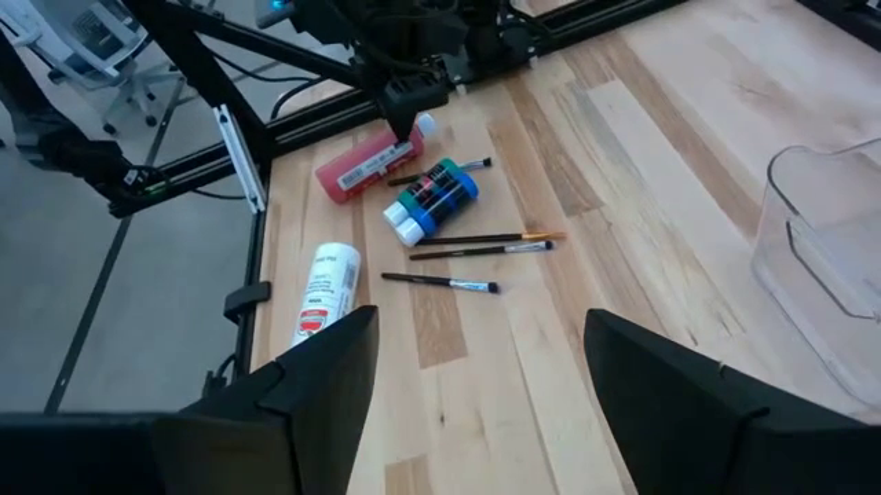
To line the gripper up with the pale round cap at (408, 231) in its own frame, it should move 0.046 m left and 0.095 m down.
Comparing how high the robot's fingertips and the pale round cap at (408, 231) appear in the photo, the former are lower.
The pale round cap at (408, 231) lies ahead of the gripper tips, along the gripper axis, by 0.360 m.
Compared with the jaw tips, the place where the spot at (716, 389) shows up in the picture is lower.
